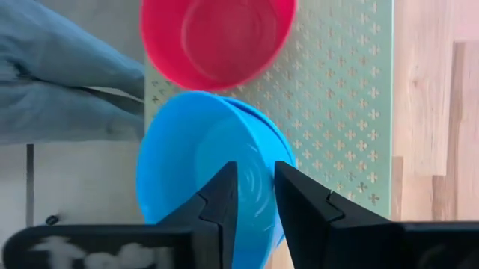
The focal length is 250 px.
Is the pointing axis of your fingers within 5 cm of the red bowl @ (215, 39)? -> no
what's the side-to-side gap from the fingers to the perforated green plate @ (322, 93) -> My estimate is 5.5 cm right.
How much up or down, in tool terms, separates the jaws' aim from the perforated green plate @ (322, 93)? -> Should be 1.7 cm up.
Forward gap along the tool axis between gripper tips and the red bowl @ (215, 39)? -> 13.5 cm along the approach axis.
How far forward is the perforated green plate @ (322, 93), measured from the fingertips along where the gripper points? -> Roughly 9.6 cm.
